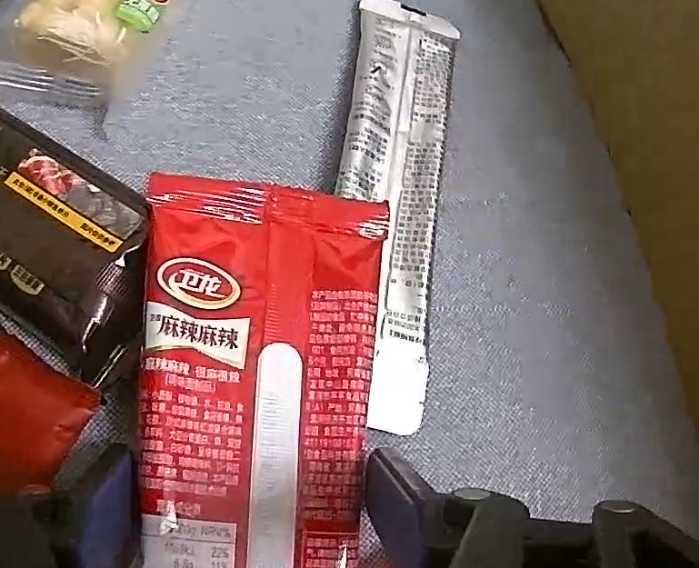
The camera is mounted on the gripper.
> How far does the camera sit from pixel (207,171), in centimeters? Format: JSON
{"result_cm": 20.1}
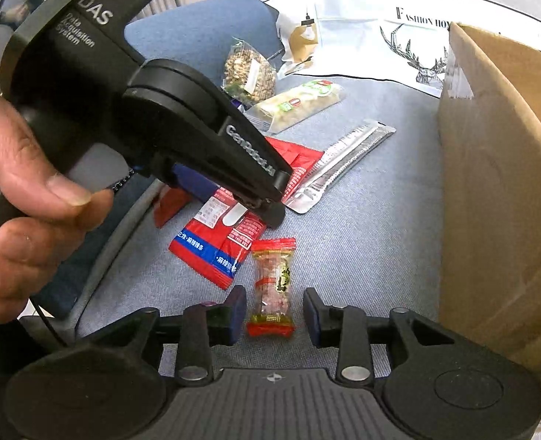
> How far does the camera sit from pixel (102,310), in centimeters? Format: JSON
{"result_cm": 18.9}
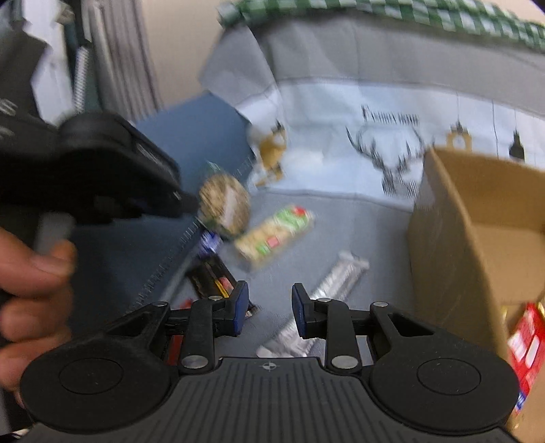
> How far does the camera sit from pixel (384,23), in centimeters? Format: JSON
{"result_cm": 35.0}
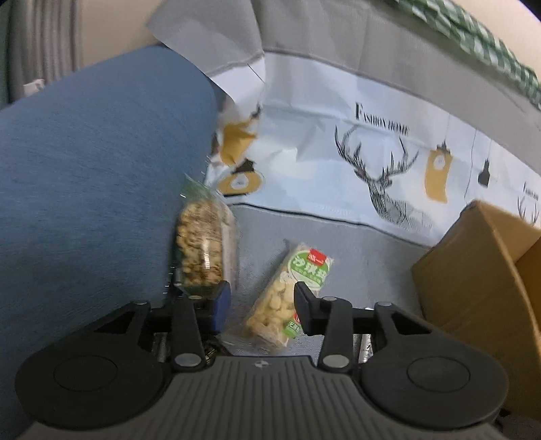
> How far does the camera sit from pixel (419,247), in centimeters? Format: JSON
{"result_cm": 31.4}
